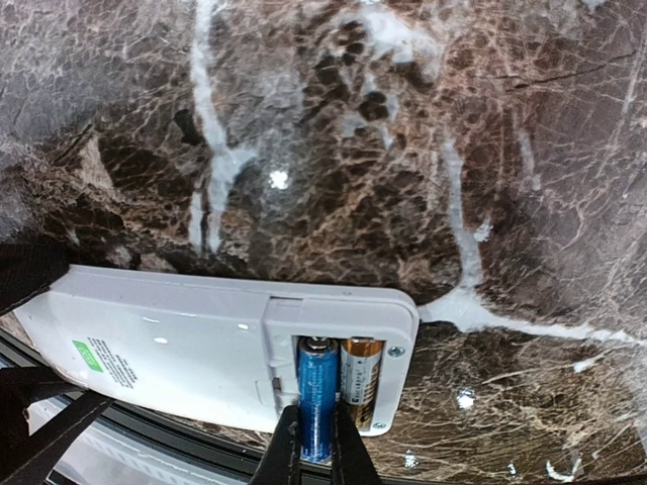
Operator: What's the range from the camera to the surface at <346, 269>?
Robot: 8 centimeters
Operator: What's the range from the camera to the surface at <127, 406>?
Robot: 15 centimeters
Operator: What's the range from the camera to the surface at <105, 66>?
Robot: 6 centimeters
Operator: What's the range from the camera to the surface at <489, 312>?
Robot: 8 centimeters
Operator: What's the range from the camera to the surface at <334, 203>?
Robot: 7 centimeters
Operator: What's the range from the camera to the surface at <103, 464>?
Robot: 24 centimeters
